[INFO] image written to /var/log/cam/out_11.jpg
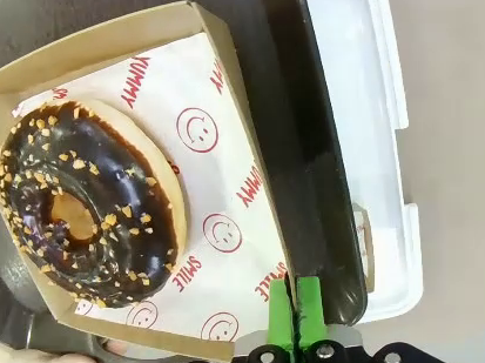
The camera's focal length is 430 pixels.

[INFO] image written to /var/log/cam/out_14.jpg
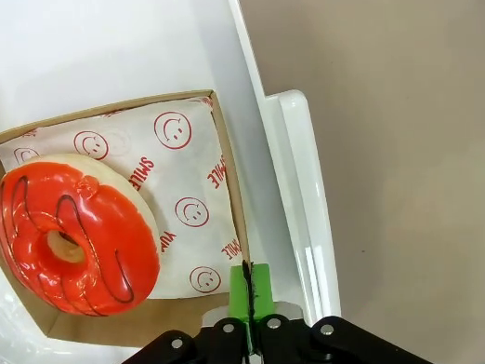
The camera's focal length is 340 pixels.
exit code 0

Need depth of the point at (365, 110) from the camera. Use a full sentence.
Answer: The distance from the camera to the point at (365, 110) is 158 millimetres.
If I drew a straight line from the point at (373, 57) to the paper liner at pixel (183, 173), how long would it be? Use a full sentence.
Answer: In the real scene, the point at (373, 57) and the paper liner at pixel (183, 173) are separated by 112 millimetres, point to point.
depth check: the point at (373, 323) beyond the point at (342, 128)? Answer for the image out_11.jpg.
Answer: Yes
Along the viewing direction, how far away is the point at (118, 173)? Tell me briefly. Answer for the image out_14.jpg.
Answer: The depth of the point at (118, 173) is 169 millimetres.
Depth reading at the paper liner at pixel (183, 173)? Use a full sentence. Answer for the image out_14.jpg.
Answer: The paper liner at pixel (183, 173) appears at a camera distance of 170 millimetres.
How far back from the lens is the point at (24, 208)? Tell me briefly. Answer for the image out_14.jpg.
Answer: The camera depth at the point at (24, 208) is 152 millimetres.
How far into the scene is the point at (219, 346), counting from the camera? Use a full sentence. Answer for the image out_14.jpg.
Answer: In camera coordinates, the point at (219, 346) has a depth of 94 millimetres.
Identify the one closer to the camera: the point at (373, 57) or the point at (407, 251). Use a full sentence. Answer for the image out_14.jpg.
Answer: Comparing the point at (373, 57) with the point at (407, 251), the nearer to the camera is the point at (373, 57).
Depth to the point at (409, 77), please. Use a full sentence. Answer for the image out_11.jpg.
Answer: The point at (409, 77) lies at roughly 438 millimetres from the camera.
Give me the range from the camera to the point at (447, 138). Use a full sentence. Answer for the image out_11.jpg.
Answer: The point at (447, 138) lies at roughly 470 millimetres from the camera.
